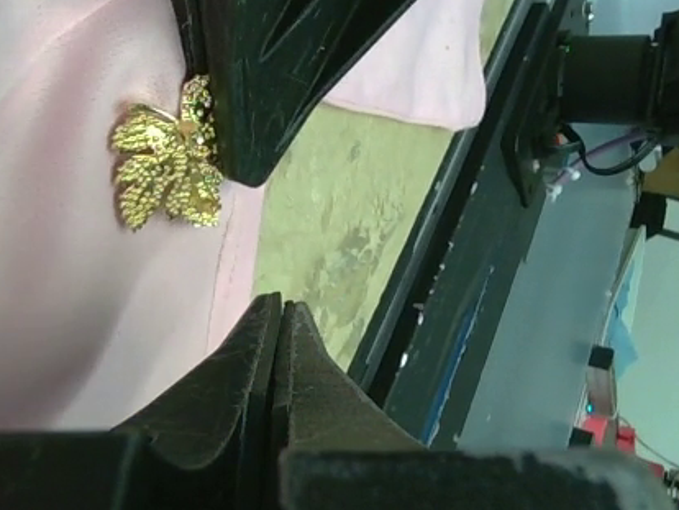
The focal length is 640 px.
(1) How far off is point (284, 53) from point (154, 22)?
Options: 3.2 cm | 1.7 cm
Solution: 3.2 cm
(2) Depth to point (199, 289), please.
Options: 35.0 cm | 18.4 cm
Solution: 18.4 cm
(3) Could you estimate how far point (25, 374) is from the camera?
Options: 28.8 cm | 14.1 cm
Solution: 14.1 cm
